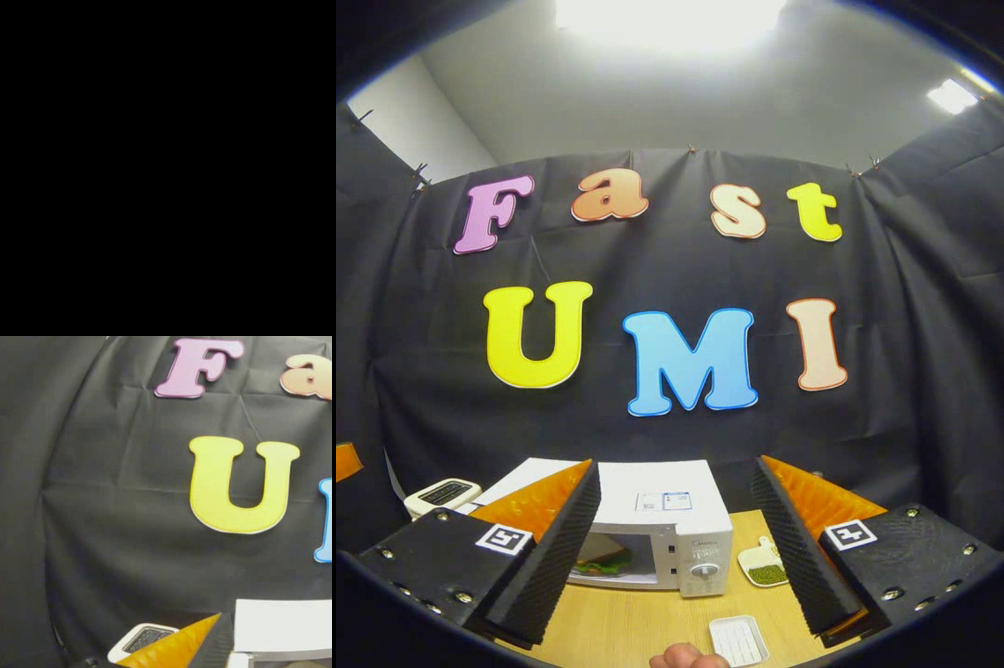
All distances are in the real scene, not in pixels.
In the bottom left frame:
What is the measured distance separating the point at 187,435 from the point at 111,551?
0.476 meters

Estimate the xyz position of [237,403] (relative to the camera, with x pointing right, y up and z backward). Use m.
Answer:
(0.221, 0.389, -0.814)

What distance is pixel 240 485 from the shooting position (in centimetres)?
77.1

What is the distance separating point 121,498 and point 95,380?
1.814ft

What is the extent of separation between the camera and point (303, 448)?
0.744 metres

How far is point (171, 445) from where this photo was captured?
2.691ft

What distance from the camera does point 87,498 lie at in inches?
32.36

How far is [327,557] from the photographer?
675 mm

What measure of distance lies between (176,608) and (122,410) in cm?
74.9

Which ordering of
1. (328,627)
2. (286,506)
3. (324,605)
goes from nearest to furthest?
(328,627) → (324,605) → (286,506)

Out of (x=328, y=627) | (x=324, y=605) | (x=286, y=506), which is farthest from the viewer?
(x=286, y=506)

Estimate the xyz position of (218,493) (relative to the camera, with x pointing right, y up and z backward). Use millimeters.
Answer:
(158, 29, -760)

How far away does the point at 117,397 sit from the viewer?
2.896ft

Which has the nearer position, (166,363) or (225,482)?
(225,482)

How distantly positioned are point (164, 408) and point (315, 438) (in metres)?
0.540

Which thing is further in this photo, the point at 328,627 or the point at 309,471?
the point at 309,471

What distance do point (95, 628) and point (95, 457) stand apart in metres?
0.636

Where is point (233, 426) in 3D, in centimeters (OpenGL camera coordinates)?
(21.0, 28.4, -80.3)

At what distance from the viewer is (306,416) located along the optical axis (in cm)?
74.4

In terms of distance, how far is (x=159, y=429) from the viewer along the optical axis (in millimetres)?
836

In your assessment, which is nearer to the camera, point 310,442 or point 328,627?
point 328,627

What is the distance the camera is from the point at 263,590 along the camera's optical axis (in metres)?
0.702

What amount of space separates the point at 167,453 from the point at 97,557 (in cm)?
43.0
